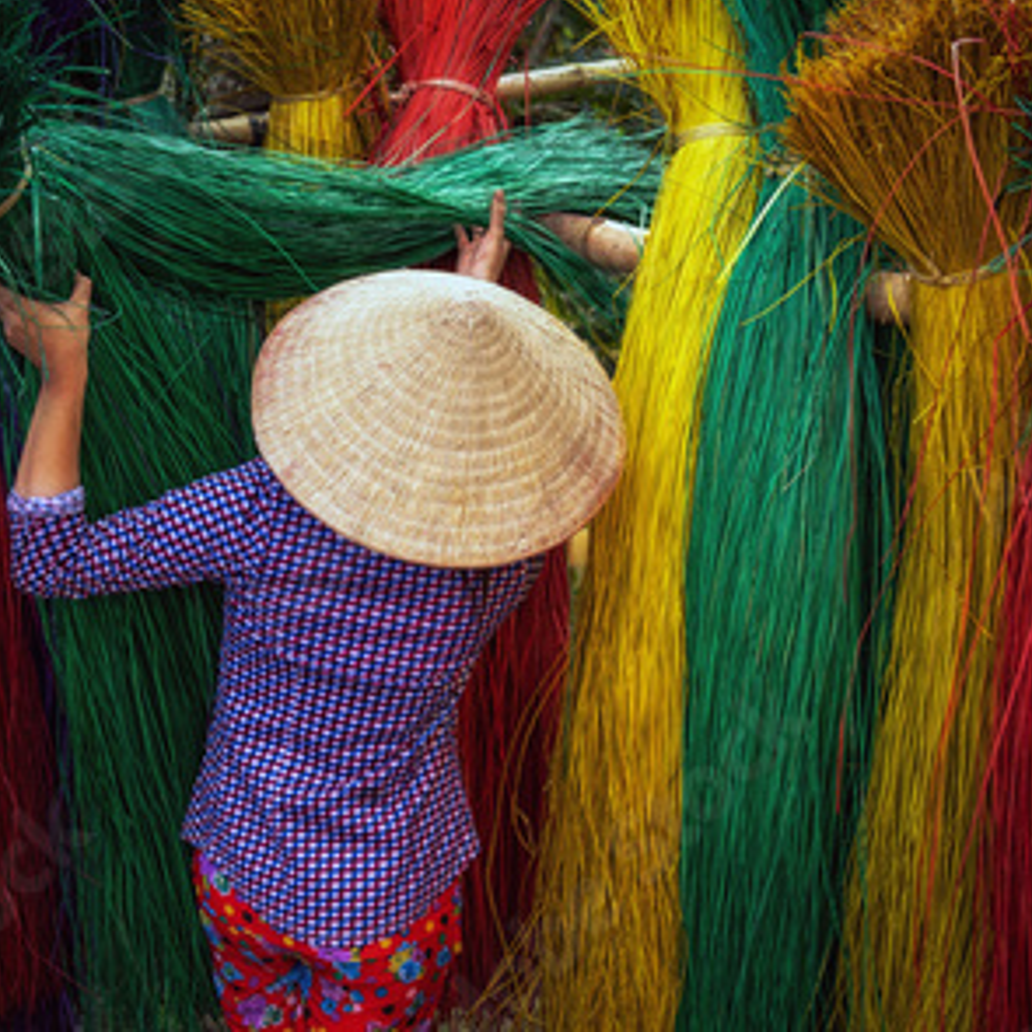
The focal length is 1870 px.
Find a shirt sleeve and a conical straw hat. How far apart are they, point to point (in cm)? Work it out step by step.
Shirt sleeve: at (138, 540), depth ≈ 207.8 cm
Conical straw hat: at (439, 418), depth ≈ 197.2 cm
Offset across the image ≈ 36.4 cm
Depth offset = 207.8 − 197.2 = 10.6 cm
Straight-line distance = √(offset across the image² + depth offset²) = √(36.4² + 10.6²) = 37.9 cm
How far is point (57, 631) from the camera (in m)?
2.295
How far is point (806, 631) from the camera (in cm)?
207.4
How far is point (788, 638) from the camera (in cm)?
208.0
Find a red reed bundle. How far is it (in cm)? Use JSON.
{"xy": [456, 103], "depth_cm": 254.7}
